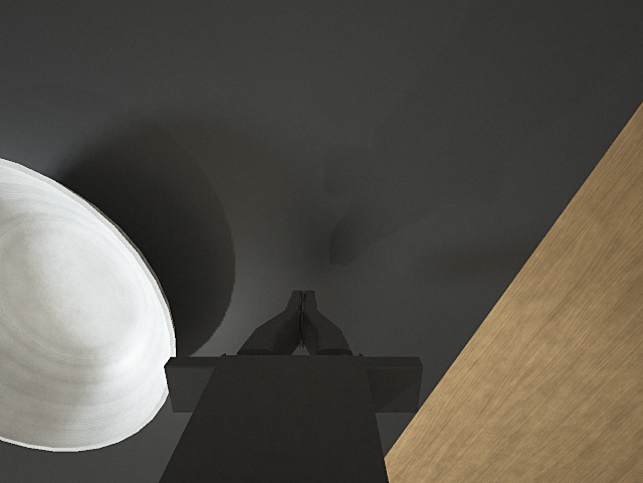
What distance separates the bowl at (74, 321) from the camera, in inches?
8.0 in
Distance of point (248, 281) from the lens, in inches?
7.5 in
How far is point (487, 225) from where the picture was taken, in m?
0.171 m
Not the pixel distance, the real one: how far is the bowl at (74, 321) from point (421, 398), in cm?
24.7 cm
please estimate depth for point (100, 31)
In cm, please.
15.2 cm
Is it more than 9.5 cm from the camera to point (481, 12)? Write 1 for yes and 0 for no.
1
